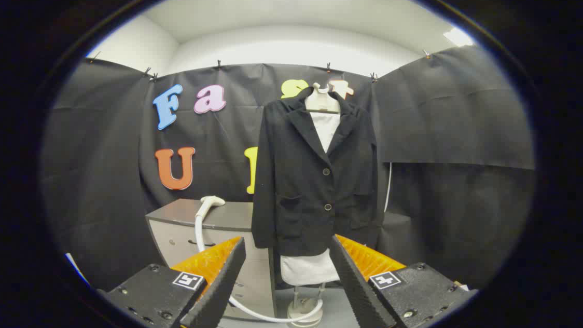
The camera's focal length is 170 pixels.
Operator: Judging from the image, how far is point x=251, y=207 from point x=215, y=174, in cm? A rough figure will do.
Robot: 39 cm
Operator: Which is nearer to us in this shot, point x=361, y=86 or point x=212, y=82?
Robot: Point x=212, y=82
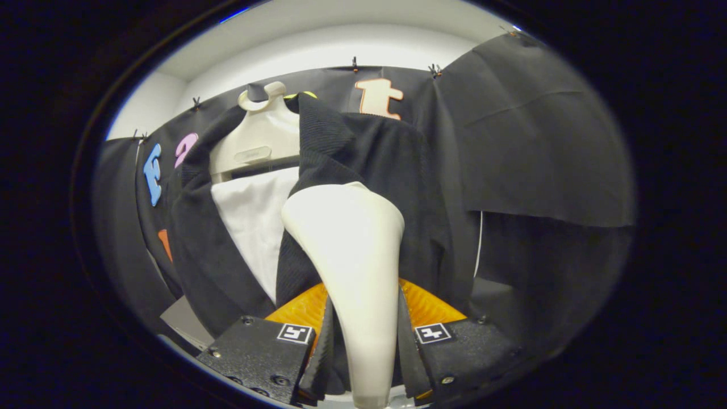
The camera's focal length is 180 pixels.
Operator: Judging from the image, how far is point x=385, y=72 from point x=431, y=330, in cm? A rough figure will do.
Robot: 81 cm
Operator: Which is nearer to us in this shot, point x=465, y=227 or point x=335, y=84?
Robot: Point x=335, y=84
